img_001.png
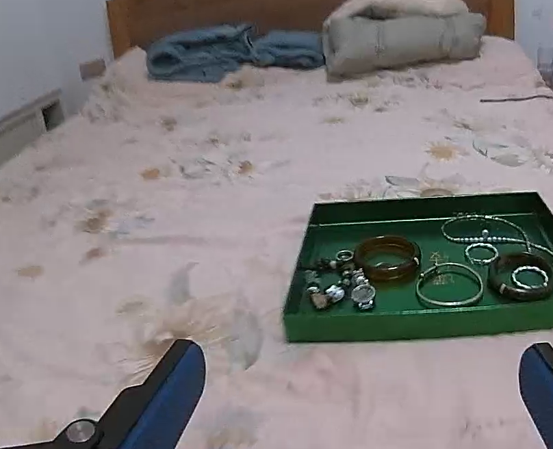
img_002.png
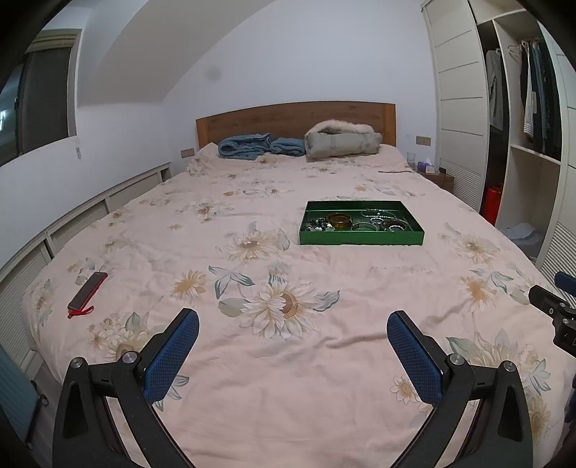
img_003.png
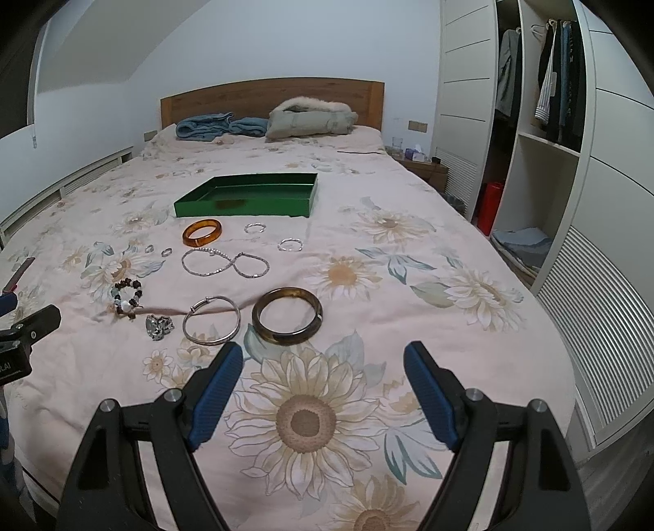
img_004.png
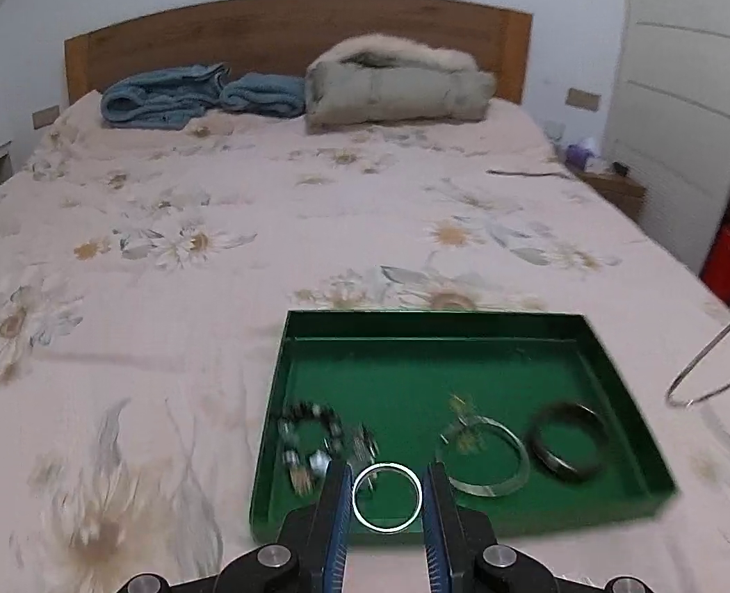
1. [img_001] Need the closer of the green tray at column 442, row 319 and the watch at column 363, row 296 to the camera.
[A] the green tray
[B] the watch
[A]
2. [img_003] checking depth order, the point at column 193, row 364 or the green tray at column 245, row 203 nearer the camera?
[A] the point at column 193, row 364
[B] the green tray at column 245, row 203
[A]
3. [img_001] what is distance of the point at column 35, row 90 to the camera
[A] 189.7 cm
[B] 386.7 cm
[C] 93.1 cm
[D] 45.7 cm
[A]
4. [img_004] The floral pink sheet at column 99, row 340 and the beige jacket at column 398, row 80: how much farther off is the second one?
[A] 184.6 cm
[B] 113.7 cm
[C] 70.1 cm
[C]
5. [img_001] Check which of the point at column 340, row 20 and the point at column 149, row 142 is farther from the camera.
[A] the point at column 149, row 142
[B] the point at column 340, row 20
[B]
